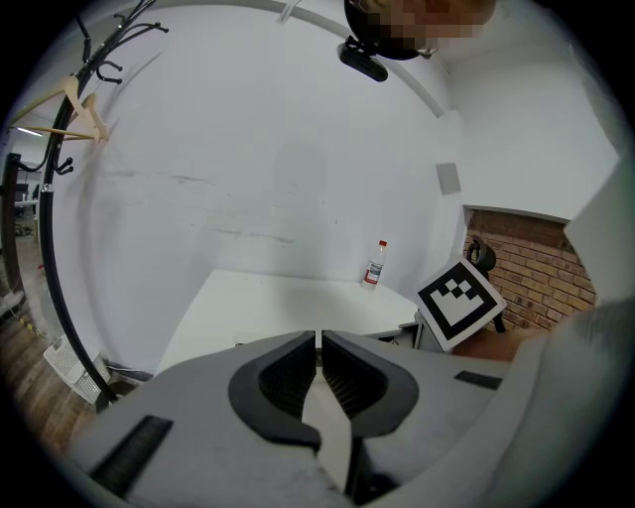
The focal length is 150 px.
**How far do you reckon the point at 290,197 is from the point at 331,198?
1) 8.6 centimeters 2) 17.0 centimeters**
2) 17.0 centimeters

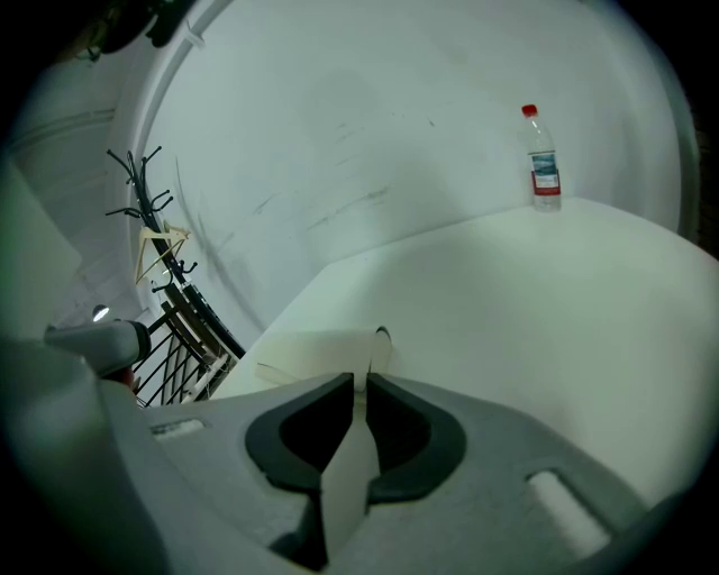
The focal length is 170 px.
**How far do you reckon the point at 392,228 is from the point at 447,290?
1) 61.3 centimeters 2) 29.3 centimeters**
2) 29.3 centimeters

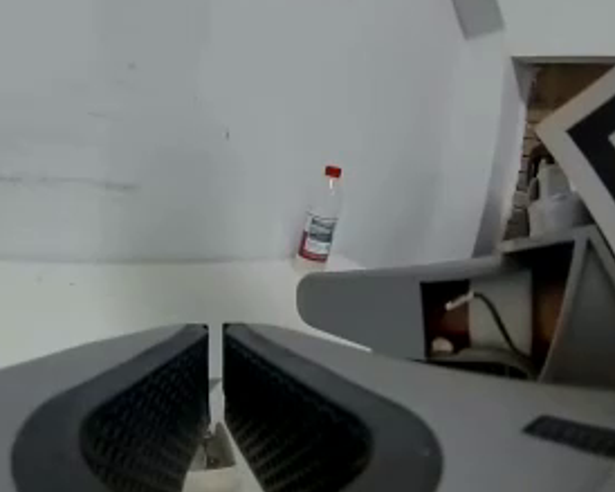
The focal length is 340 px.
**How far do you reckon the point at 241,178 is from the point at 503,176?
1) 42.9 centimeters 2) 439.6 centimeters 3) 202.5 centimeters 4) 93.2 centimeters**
4) 93.2 centimeters

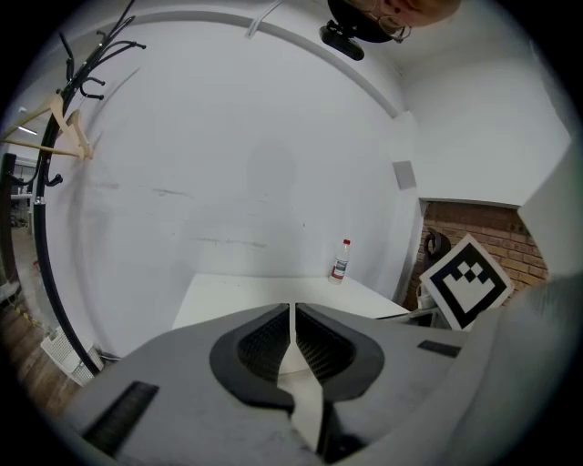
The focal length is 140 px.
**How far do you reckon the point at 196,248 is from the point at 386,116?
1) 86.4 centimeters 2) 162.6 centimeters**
2) 162.6 centimeters

